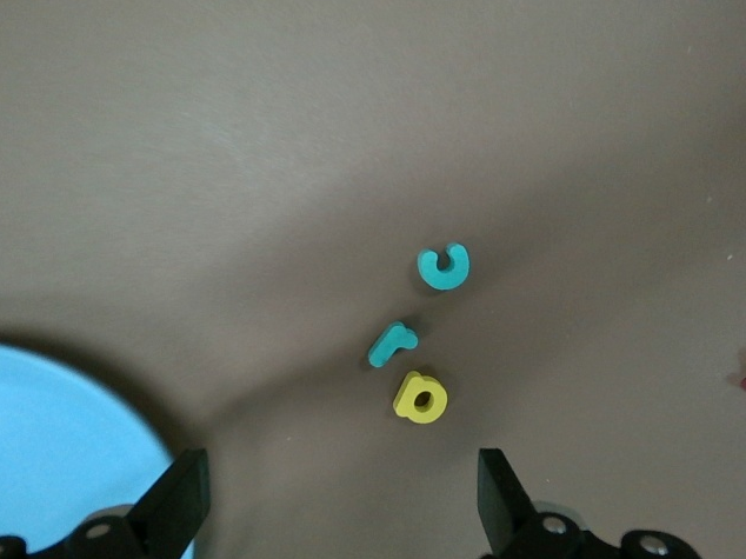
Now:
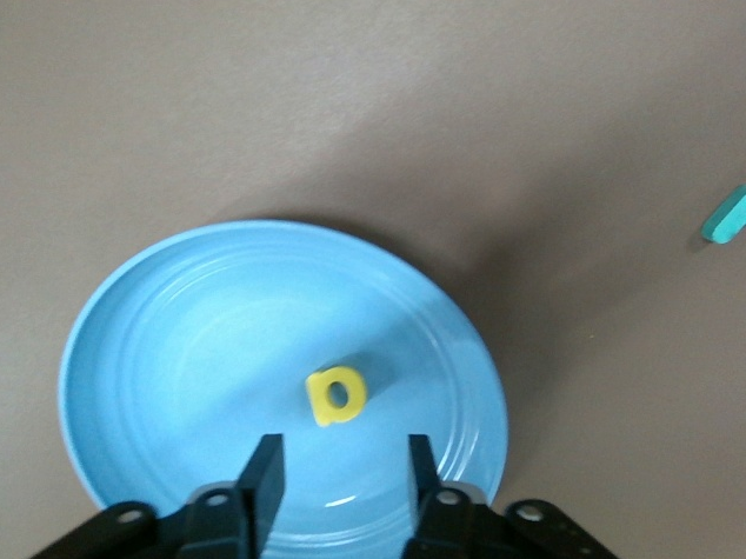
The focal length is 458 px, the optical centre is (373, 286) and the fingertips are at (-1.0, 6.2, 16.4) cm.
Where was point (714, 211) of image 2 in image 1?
[375, 340]
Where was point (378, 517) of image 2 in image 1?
out of view
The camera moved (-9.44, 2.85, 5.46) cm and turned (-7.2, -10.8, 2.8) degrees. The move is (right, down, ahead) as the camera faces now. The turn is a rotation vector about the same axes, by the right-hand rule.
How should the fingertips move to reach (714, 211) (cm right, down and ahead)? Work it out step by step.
In image 1: (375, 340)
Lens distortion: small
Without the rotation = (375, 340) rotated by (7.2, 10.8, -2.8) degrees = (463, 280)
Shift in x = 463 - 714 = -251 px
Pixels from centre = 463 - 373 = 90 px
Depth = (focal length * move right - pixels from centre * move ahead) / shift = (458 * (-9.44) - 90 * 5.46) / (-251) = (-4323.52 - 491.4) / (-251) = -4814.92 / (-251) = 19.2 cm
Right of the camera ~ 14.5 cm
Down from the camera ~ -3.2 cm
Offset = (right, down, depth) - fingertips = (14.5, -3.2, 19.2) - (-1.0, 6.2, 16.4) = (15.5, -9.4, 2.8) cm
Between the fingers? no
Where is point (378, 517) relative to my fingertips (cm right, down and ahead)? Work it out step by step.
In image 1: out of view, so can't triangulate
Depth ~ 22.9 cm
Right of the camera = (x - centre x) * depth / focal length = (378 - 373) * 22.9 / 458 = 0.2 cm
Down from the camera = (y - centre y) * depth / focal length = (517 - 286) * 22.9 / 458 = 11.5 cm
Offset = (right, down, depth) - fingertips = (0.2, 11.5, 22.9) - (-1.0, 6.2, 16.4) = (1.2, 5.3, 6.5) cm
Between the fingers? no
